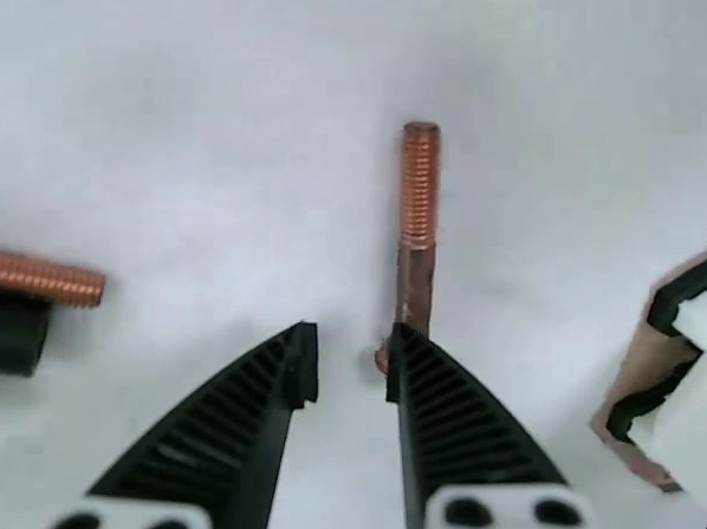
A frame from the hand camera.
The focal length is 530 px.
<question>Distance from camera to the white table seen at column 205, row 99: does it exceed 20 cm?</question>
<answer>no</answer>
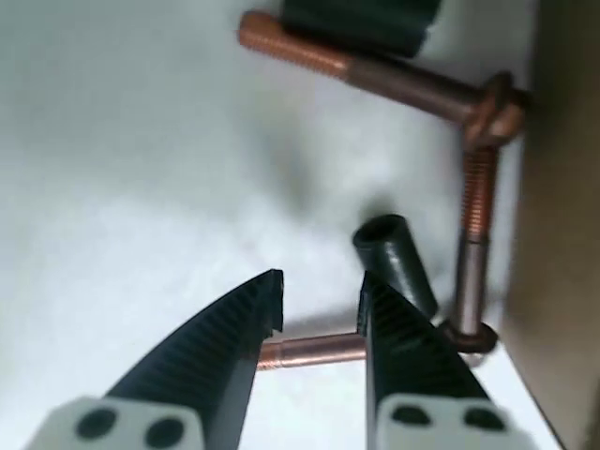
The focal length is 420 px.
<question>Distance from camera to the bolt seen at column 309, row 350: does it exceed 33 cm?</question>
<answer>no</answer>
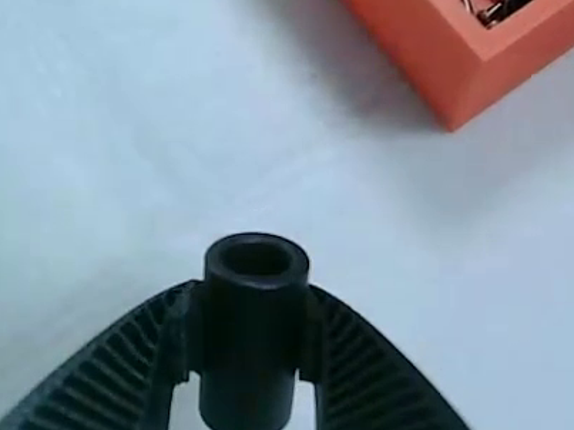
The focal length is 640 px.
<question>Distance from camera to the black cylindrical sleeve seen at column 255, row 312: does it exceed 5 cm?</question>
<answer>yes</answer>
